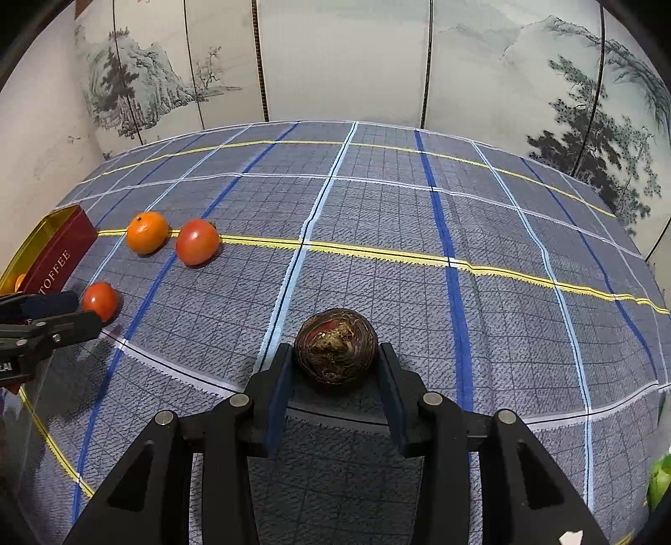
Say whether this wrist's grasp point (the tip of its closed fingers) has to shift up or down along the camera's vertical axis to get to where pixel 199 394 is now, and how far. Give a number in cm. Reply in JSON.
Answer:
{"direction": "down", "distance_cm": 2.0}

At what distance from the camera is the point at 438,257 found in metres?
0.169

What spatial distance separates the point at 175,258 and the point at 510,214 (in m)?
0.310

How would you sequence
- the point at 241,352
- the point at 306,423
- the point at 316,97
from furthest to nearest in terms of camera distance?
the point at 316,97 > the point at 241,352 > the point at 306,423

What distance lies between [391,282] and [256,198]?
0.492 ft

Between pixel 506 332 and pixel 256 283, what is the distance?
6.26 inches

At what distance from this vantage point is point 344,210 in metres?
0.206

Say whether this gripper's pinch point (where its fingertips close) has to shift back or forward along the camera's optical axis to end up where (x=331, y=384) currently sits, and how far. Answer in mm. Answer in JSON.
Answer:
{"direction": "back", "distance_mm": 24}

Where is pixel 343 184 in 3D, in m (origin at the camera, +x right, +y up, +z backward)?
(0.010, 0.097, -0.235)

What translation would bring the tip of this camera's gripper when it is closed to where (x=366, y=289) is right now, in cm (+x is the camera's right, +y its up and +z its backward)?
(1.9, 3.4, -2.4)

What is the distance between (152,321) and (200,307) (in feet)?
0.128

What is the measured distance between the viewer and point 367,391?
4.50 inches

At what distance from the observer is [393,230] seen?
0.616 feet

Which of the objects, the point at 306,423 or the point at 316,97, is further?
the point at 316,97

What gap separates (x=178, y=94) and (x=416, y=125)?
105.6 centimetres

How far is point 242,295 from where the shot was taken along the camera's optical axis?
0.153 m

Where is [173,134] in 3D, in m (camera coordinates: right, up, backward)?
(-0.809, 0.761, -0.952)

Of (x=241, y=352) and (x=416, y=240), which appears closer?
(x=241, y=352)

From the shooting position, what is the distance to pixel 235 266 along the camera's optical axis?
0.553ft

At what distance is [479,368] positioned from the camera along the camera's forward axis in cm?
11.6

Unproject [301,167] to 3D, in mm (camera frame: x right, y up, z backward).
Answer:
(-35, 130, -263)

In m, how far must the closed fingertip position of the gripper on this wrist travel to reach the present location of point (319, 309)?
0.029

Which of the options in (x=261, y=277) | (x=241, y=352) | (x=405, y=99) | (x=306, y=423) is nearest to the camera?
(x=306, y=423)

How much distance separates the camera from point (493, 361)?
4.64 inches

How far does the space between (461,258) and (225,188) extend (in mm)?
233

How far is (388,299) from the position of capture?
148 millimetres

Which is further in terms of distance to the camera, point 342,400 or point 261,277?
point 261,277
